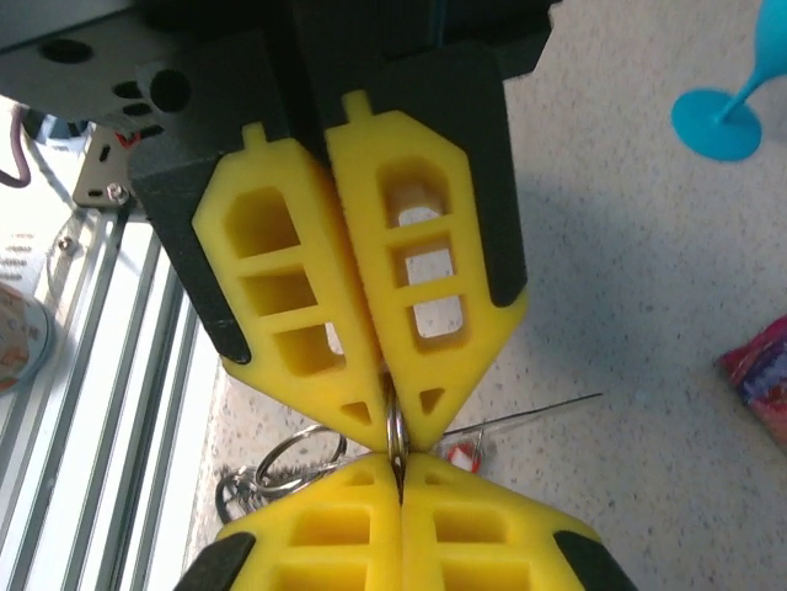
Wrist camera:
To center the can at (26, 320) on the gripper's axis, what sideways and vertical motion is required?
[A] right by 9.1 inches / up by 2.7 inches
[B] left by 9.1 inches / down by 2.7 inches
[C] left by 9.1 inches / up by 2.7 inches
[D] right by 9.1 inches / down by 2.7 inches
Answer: [B] left by 9.1 inches / down by 2.7 inches
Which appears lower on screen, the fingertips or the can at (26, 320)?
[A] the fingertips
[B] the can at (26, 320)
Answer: [A] the fingertips
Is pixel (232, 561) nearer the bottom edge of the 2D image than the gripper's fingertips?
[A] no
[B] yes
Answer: [B] yes
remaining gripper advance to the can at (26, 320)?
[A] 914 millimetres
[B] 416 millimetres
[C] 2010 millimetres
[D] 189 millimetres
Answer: [D] 189 millimetres
